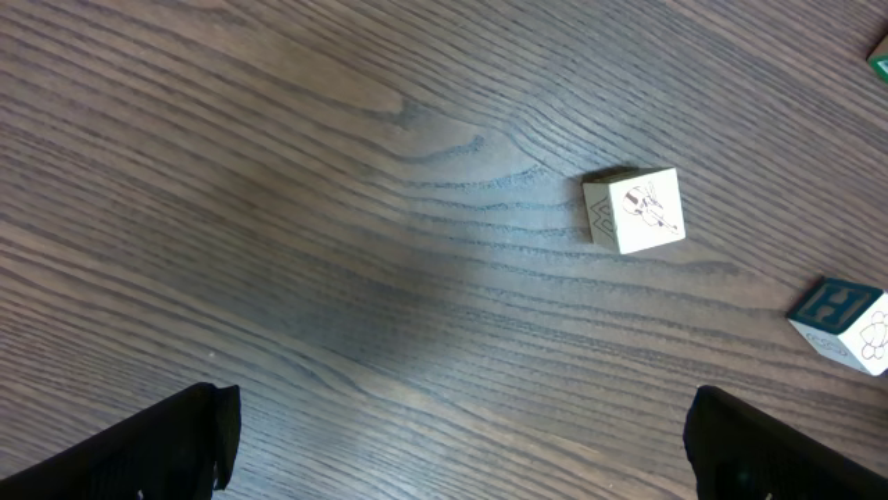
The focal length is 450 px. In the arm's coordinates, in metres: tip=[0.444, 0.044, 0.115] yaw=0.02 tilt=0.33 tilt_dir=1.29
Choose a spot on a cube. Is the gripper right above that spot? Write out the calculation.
Cube: pixel (633, 199)
Going straight down, the gripper lands at: (417, 286)
Error right in the image ≈ 0.089 m
Error up in the image ≈ 0.042 m
Image right, in the arm's axes = (cos(yaw), sin(yaw)) = (cos(0.02), sin(0.02)) = (1.000, 0.020)
Image up, in the arm's axes = (-sin(yaw), cos(yaw)) = (-0.020, 1.000)
Move = error right × image right + error up × image up = 0.089 × (1.000, 0.020) + 0.042 × (-0.020, 1.000) = (0.088, 0.044) m
Target = tip + move = (0.444, 0.044) + (0.088, 0.044) = (0.532, 0.088) m
Length of the move = √(0.088² + 0.044²) = 0.098 m
Lined up (within 0.02 m)? 0.098 ≥ 0.02, so no
